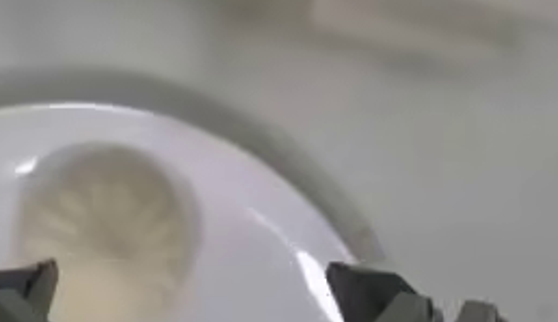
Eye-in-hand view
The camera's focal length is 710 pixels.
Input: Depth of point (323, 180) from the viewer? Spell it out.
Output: Thirty-eight centimetres
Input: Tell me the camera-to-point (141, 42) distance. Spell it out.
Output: Thirty-six centimetres
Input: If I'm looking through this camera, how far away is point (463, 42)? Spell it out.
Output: Twenty-seven centimetres
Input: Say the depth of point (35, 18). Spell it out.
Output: Thirty-five centimetres
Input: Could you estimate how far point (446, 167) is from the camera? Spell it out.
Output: Forty centimetres
